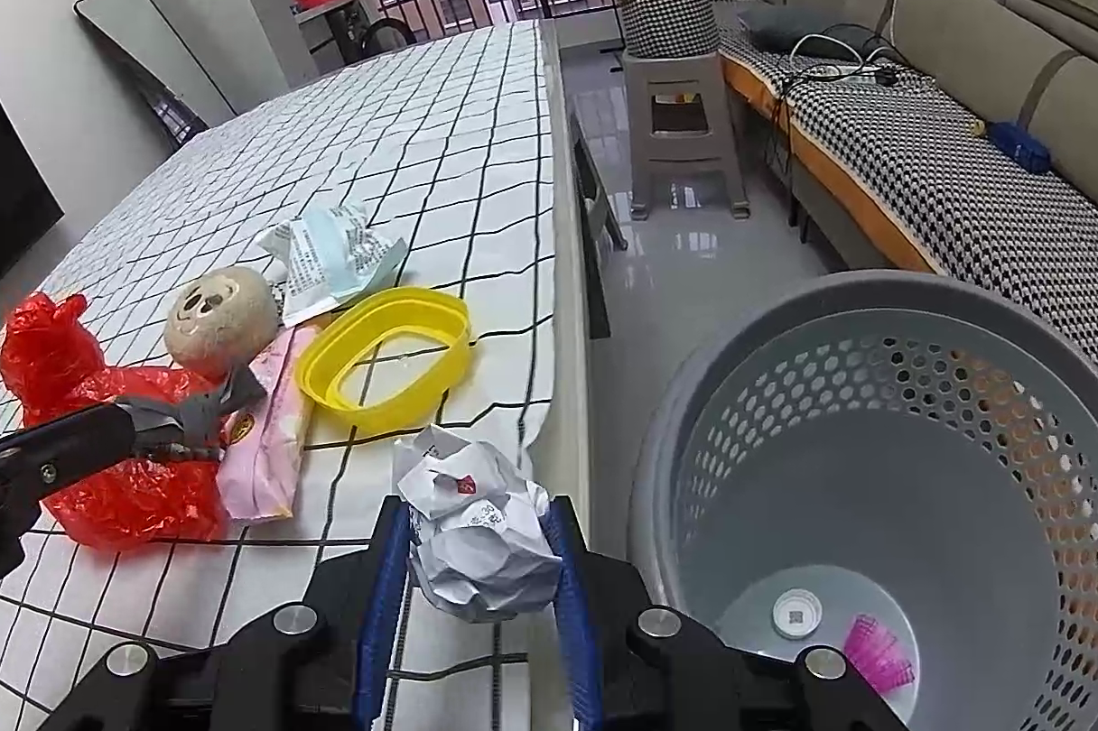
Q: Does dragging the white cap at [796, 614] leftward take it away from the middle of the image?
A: No
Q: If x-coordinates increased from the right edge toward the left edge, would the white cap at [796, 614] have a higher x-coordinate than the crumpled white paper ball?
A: No
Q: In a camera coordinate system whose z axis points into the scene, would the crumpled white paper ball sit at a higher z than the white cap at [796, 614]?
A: No
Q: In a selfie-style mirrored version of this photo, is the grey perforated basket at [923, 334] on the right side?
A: No
